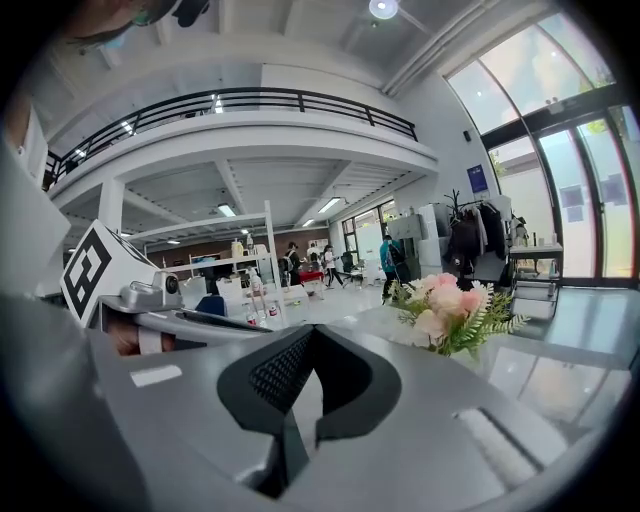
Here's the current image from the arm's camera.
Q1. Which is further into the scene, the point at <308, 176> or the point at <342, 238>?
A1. the point at <342, 238>

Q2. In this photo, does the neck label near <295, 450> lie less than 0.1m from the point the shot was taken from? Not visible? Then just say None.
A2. None

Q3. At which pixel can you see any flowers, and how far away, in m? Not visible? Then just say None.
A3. <450, 305>, 0.17m

